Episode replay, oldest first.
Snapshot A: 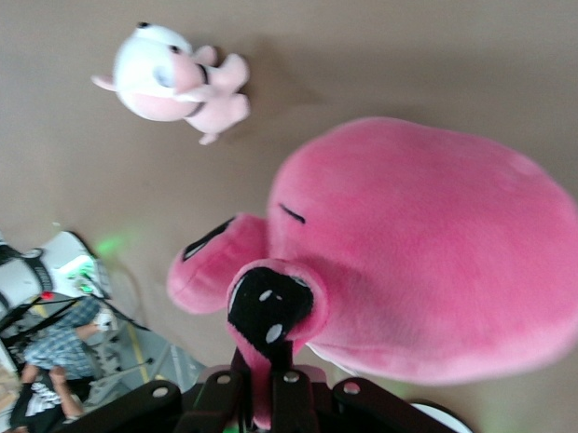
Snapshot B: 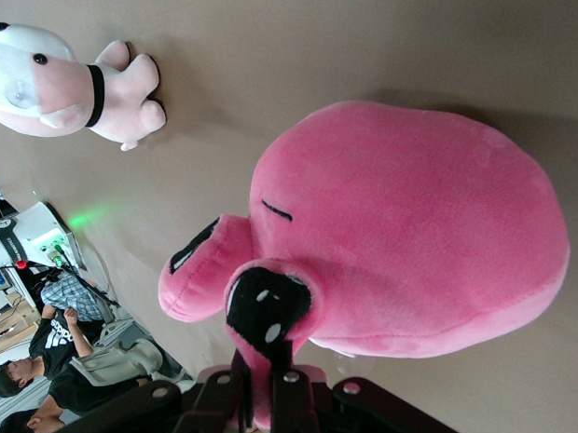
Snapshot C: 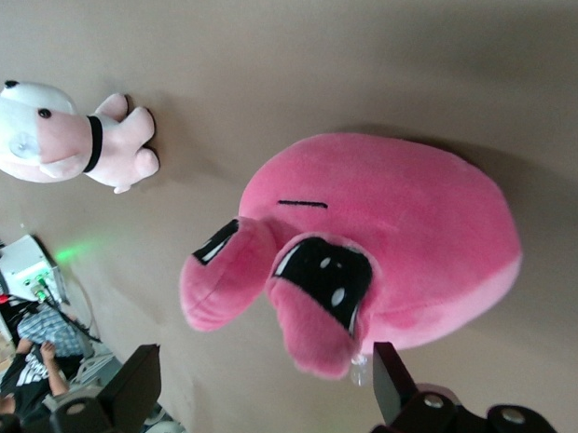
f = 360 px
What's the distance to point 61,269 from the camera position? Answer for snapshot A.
~100.3 cm.
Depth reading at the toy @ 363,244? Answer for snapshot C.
~18.6 cm.
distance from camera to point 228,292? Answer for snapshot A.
~13.0 cm.
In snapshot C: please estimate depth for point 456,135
~25.6 cm.
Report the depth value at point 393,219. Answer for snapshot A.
~16.9 cm.
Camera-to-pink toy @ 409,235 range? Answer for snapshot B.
~16.6 cm.
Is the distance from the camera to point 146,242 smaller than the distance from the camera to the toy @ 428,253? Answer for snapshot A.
No.
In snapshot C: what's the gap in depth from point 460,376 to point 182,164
~14.0 cm.
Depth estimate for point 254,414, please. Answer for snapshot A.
~12.3 cm.
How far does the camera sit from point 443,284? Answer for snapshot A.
~16.1 cm.
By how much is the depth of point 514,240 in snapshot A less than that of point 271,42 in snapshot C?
13.9 cm.
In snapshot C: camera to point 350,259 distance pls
~16.5 cm.
